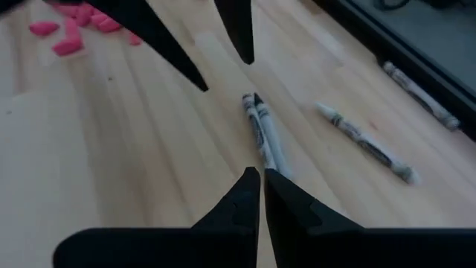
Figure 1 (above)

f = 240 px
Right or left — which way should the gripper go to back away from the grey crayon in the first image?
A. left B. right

A

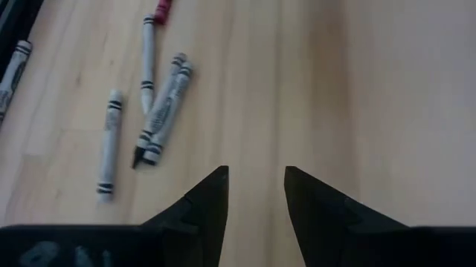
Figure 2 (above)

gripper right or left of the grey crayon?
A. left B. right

B

